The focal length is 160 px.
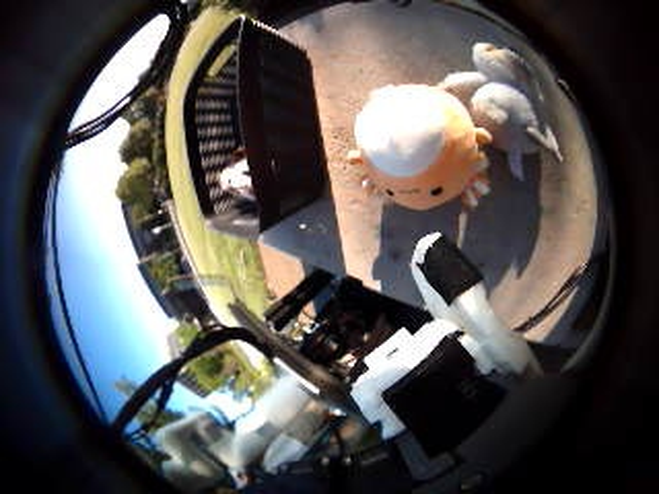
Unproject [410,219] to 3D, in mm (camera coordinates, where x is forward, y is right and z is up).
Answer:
(208, 119, 34)

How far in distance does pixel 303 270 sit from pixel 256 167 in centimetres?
128.3

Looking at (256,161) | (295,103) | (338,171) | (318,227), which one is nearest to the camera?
(256,161)

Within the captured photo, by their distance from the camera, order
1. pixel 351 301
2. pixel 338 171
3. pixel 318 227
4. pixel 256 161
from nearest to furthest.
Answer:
pixel 256 161, pixel 338 171, pixel 318 227, pixel 351 301

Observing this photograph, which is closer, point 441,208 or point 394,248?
point 441,208

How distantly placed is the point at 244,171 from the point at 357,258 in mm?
272

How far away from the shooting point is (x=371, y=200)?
0.754ft

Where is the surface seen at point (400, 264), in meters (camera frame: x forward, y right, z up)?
(0.250, 0.123, -0.037)

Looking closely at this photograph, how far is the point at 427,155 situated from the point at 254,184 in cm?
15.6

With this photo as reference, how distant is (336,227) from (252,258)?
1926mm

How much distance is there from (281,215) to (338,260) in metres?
0.174

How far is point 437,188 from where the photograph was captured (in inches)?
4.29

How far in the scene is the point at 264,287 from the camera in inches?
82.93

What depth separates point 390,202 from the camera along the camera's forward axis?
0.215 m

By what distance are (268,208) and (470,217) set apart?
0.253m

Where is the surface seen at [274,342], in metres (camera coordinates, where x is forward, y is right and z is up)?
(0.333, -0.131, -0.246)

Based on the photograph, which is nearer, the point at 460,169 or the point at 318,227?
the point at 460,169

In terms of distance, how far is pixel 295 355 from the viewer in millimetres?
309

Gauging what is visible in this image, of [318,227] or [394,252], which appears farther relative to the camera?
[318,227]

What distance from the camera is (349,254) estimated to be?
30.5 cm

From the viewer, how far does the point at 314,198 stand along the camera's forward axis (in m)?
0.255

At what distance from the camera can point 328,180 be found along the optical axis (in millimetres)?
254

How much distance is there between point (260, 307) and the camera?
268.0 cm
